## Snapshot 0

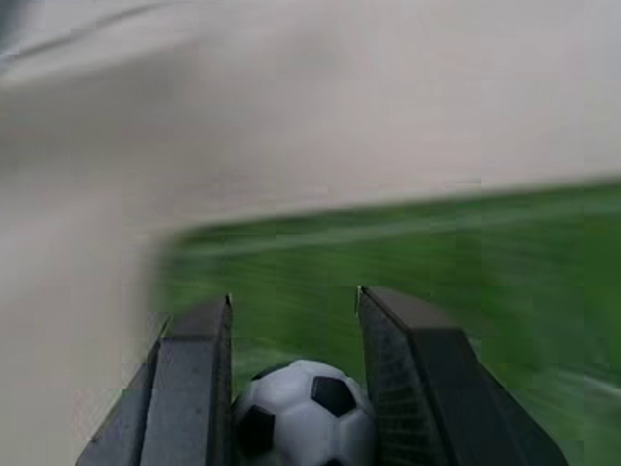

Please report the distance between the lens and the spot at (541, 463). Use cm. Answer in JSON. {"value_cm": 6.3}
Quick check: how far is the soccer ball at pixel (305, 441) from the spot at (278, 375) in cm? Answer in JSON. {"value_cm": 1.2}
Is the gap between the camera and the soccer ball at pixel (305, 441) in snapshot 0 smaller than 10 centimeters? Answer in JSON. {"value": true}
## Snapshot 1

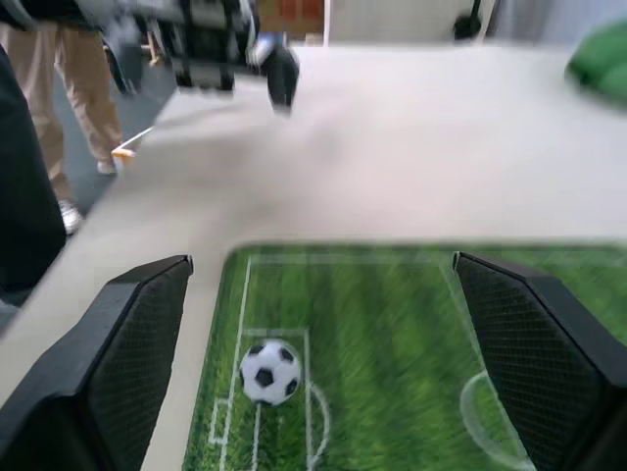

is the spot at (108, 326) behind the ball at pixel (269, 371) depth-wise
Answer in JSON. {"value": false}
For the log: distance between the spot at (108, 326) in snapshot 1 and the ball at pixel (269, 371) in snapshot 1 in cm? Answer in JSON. {"value_cm": 10.5}
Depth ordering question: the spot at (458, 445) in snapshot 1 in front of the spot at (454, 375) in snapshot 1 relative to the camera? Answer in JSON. {"value": true}
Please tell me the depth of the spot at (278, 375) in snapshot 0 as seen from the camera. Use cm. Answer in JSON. {"value_cm": 8.9}
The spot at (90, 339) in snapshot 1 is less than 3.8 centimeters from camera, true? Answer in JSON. {"value": false}
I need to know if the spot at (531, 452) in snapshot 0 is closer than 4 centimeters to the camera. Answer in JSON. {"value": false}
